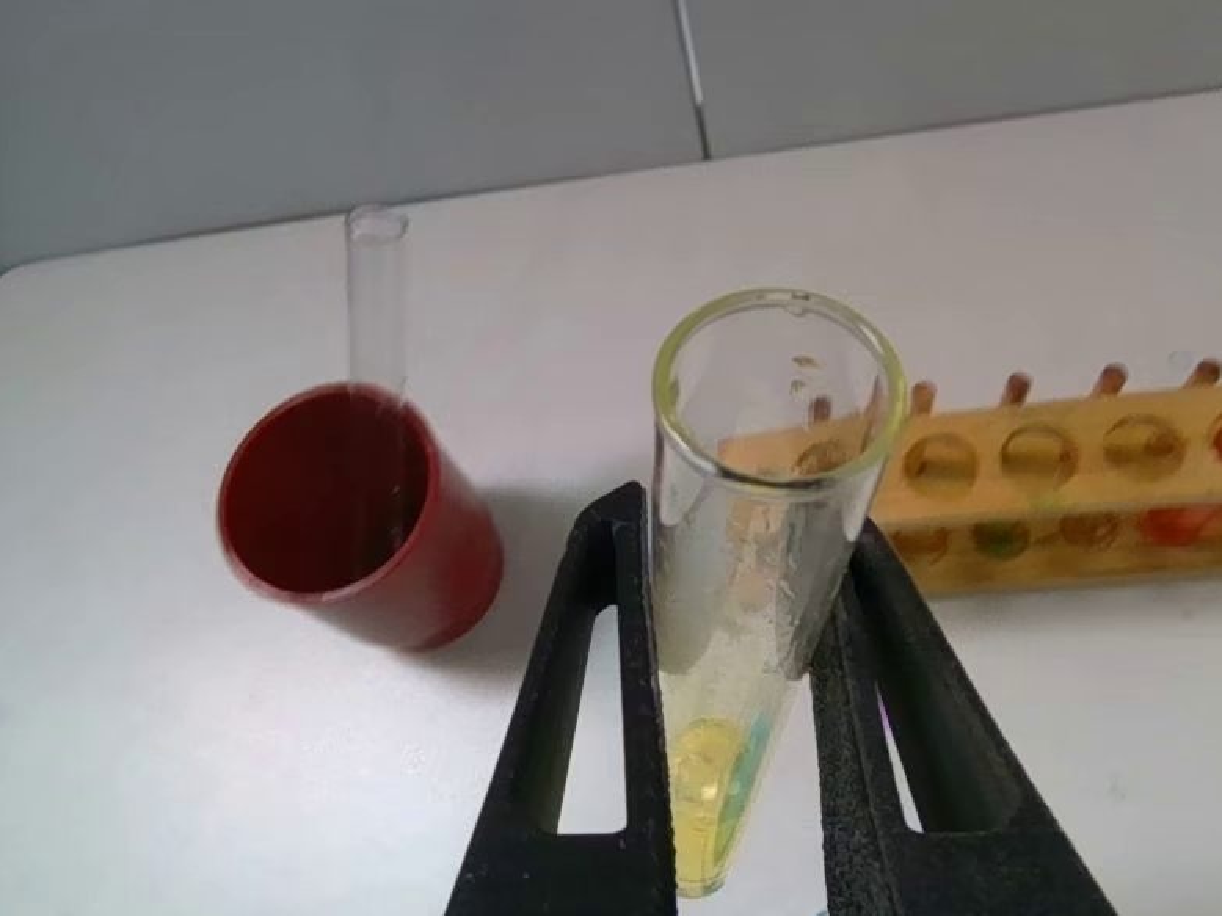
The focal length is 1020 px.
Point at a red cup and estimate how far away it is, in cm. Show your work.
Location: (355, 515)
Edge pixels: (234, 453), (501, 571)
Apparent size = √((501 - 234)² + (571 - 453)²) = 292 px
Physical size ≈ 10.9 cm
Depth = focal length · physical size / apparent size = 1020 · 10.9 / 292 = 38.1 cm
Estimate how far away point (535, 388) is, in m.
0.454
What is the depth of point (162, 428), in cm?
48.7
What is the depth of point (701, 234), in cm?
46.4
